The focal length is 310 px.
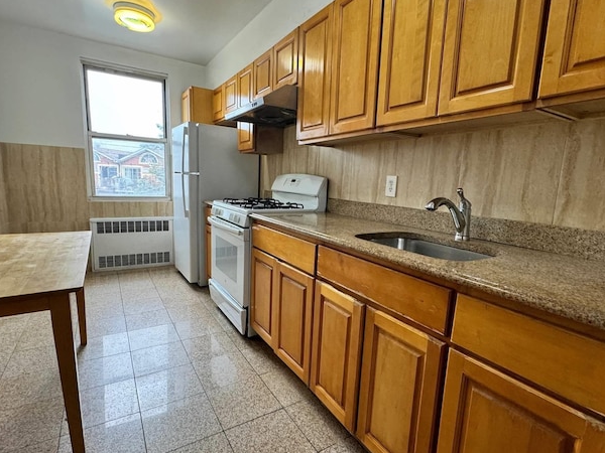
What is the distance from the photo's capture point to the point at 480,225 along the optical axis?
137 cm

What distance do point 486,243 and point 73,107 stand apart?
13.7ft

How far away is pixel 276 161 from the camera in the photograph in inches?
120

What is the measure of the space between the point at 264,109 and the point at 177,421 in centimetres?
197

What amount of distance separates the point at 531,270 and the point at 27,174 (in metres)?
4.35

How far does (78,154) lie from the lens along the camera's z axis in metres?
3.52

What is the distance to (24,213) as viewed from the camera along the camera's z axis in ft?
10.9

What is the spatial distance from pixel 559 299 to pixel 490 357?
9.2 inches

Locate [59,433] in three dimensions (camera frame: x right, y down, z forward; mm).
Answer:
(-1063, 911, 1369)

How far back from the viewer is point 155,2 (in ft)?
8.66

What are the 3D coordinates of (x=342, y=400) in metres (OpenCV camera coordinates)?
(0.17, 0.75, 1.31)

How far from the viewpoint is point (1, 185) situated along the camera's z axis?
10.2 ft

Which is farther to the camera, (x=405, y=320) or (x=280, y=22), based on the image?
(x=280, y=22)

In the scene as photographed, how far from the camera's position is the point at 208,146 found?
3.05 meters

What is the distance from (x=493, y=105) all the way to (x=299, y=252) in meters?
1.01

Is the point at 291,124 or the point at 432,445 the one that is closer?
the point at 432,445

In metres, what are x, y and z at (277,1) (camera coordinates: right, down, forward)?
(-0.21, -1.90, 2.62)

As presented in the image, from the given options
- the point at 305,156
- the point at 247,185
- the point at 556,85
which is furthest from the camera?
the point at 247,185

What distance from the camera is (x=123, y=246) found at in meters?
3.76

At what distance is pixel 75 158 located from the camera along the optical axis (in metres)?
3.51

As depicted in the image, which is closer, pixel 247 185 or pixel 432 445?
pixel 432 445

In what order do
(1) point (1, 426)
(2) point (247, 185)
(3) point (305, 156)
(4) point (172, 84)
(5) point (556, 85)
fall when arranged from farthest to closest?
(4) point (172, 84)
(2) point (247, 185)
(3) point (305, 156)
(1) point (1, 426)
(5) point (556, 85)

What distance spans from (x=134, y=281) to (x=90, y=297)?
1.67ft
